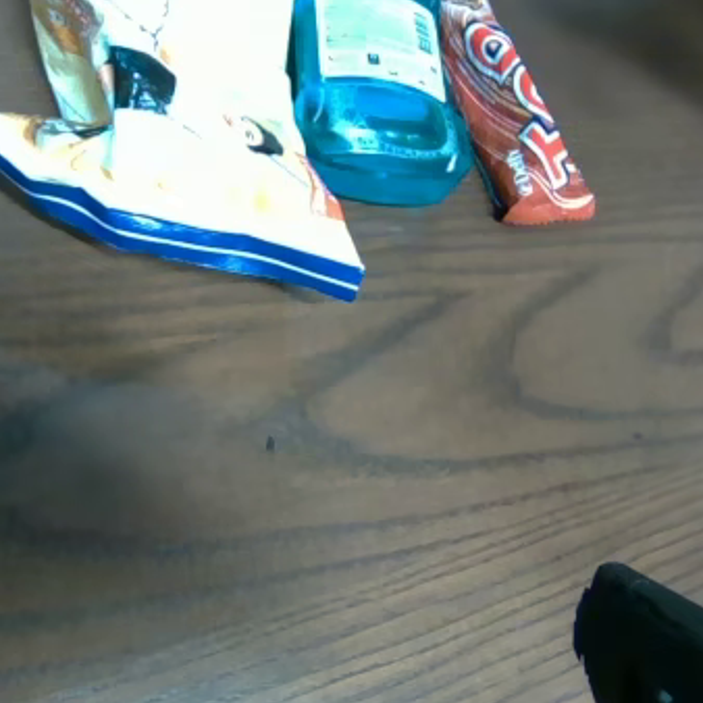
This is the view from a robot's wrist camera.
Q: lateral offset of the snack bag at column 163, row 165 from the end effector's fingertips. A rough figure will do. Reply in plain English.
30 mm to the left, approximately.
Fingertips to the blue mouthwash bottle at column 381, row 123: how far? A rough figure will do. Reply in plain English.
It measures 224 mm.
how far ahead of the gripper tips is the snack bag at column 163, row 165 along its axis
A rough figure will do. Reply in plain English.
155 mm along the approach axis.
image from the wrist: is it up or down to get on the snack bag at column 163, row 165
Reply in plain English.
Needs to go up.
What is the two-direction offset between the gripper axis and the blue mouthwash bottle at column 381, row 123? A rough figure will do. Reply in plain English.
Go 51 mm to the right and 40 mm up.
